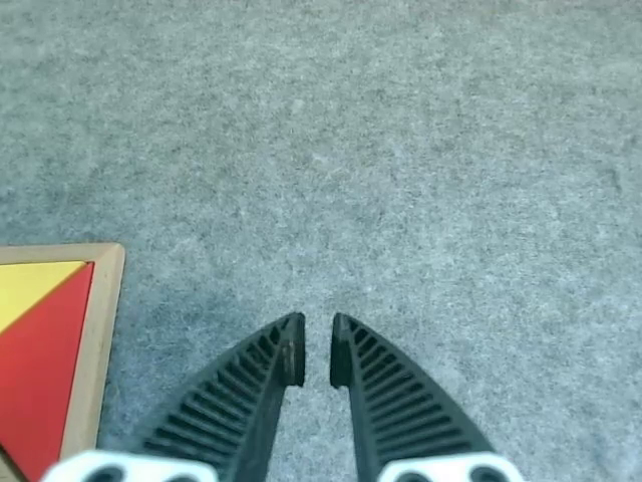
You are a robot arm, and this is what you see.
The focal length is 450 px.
sensor-to-spot at column 222, row 412 distance: 8.9 centimeters
the spot at column 151, row 177 depth: 23.5 centimeters
the spot at column 109, row 61 camera depth: 27.0 centimeters
